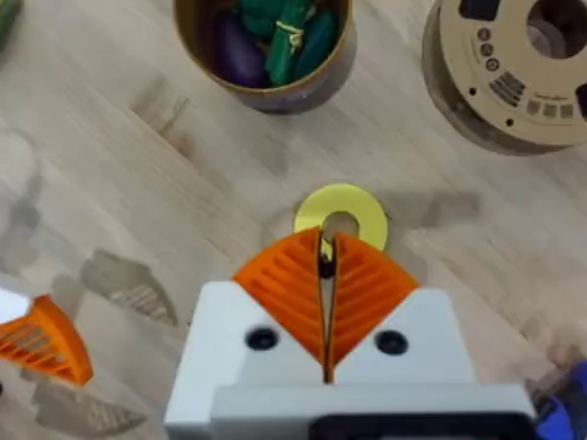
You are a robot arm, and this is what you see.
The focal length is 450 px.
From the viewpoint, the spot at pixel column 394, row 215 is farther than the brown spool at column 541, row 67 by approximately 0.08 m.
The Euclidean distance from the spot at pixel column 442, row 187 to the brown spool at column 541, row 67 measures 0.13 m.
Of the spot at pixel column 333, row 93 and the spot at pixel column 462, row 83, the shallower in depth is the spot at pixel column 462, row 83.
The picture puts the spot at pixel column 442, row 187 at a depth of 0.44 m.
